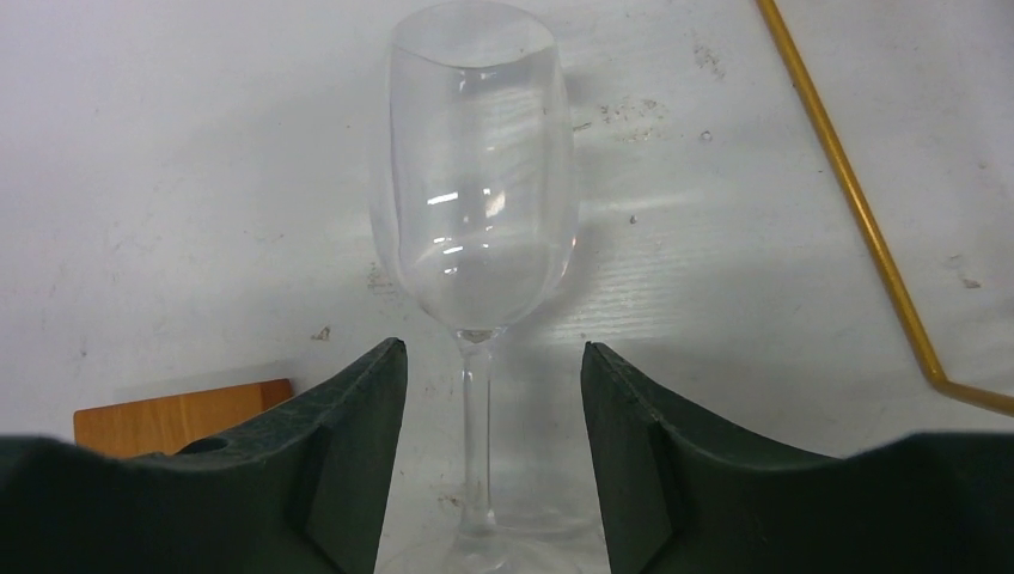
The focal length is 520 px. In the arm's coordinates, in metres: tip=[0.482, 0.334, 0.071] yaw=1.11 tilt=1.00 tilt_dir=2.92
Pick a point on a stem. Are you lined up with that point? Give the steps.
Stem: pixel (476, 353)
Going straight down, the gripper lands at: (543, 344)
Gap right in the picture ≈ -0.028 m
Gap up in the picture ≈ -0.003 m
Picture right, in the arm's axes = (cos(yaw), sin(yaw)) = (cos(1.11), sin(1.11)) = (0.445, 0.896)
Picture up, in the arm's axes = (-sin(yaw), cos(yaw)) = (-0.896, 0.445)
Move = gap right * picture right + gap up * picture up = -0.028 * (0.445, 0.896) + (-0.003) * (-0.896, 0.445) = (-0.010, -0.026) m
Target = tip + move = (0.482, 0.334) + (-0.010, -0.026) = (0.472, 0.308) m
Distance to move = sqrt((-0.010)^2 + (-0.026)^2) = 0.028 m
Lined up (within 0.02 m)? 0.028 >= 0.02, so no
